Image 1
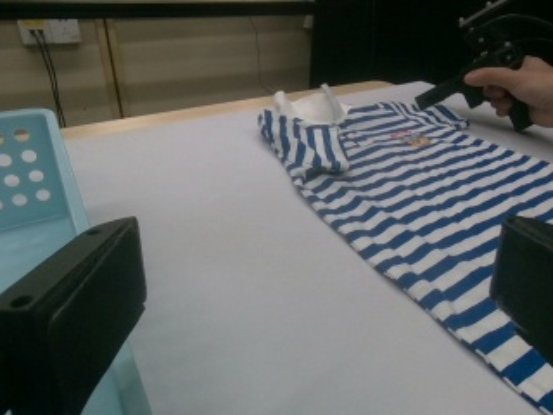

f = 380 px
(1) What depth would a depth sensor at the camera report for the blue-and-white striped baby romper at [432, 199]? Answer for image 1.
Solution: 34.0 centimetres
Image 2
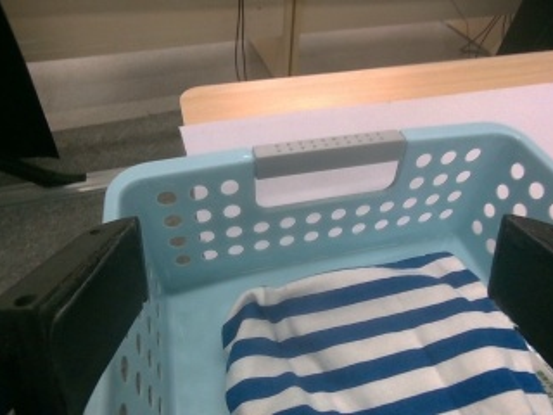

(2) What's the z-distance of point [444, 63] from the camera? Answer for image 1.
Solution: 120.7 centimetres
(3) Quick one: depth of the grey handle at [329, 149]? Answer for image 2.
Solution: 18.6 centimetres
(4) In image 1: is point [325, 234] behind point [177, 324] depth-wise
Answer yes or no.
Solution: yes
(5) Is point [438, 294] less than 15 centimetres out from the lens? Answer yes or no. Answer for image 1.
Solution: no
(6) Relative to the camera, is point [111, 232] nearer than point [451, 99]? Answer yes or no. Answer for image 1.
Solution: yes
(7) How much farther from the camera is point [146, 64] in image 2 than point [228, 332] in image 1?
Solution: 122.0 centimetres
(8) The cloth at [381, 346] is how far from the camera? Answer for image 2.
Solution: 17.4 centimetres
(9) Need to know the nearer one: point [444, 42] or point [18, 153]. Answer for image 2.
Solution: point [18, 153]
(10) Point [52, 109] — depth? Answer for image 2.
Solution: 143.2 centimetres
